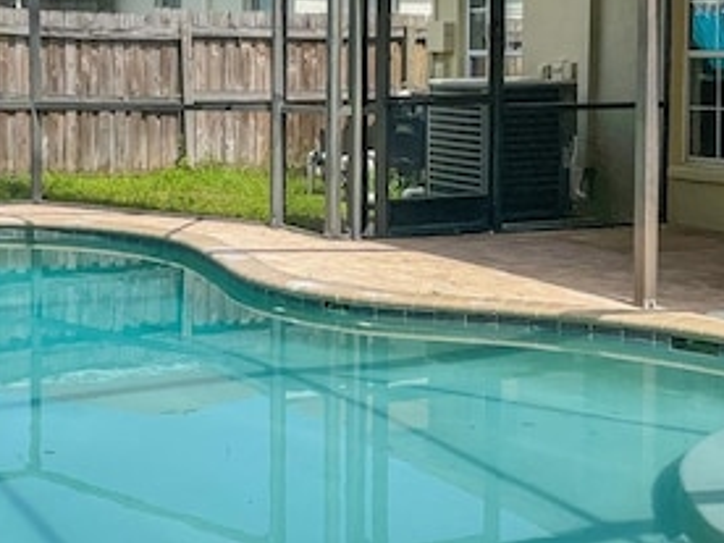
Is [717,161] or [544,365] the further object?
[717,161]

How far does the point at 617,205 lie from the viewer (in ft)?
43.5

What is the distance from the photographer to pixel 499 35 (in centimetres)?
1202

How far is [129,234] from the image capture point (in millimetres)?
12659

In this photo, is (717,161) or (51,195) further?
(51,195)

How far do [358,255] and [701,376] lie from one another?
366cm

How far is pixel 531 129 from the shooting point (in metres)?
12.5

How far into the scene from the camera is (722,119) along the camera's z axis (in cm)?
1230

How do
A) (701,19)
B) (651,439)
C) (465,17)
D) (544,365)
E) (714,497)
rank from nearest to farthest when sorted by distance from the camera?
(714,497), (651,439), (544,365), (701,19), (465,17)

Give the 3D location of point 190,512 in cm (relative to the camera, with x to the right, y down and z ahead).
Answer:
(-69, 97, 605)

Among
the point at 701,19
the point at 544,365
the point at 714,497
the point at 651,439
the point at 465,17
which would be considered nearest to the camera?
the point at 714,497

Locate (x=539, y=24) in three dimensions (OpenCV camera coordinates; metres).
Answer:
(1.64, -2.29, 14.04)

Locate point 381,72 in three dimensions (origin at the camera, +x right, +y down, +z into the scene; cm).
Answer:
(15, -155, 1174)

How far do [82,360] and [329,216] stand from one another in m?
3.46

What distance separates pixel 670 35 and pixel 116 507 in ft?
26.0

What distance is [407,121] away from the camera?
12.6 metres

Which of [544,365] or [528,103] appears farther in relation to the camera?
[528,103]

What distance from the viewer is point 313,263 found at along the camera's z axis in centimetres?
1061

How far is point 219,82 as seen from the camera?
1641cm

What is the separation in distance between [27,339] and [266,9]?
10.7m

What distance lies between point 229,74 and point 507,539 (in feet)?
37.3

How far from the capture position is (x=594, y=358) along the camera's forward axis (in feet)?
27.4

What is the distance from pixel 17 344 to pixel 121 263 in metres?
2.82
